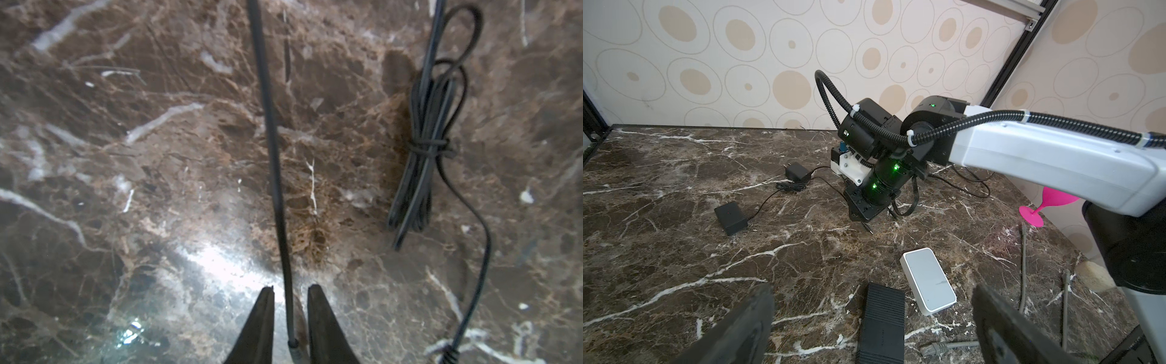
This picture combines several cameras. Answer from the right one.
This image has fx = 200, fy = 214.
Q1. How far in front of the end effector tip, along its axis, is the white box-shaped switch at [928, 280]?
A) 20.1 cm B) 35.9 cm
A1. A

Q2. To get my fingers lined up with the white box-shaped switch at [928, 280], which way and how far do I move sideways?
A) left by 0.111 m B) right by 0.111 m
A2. B

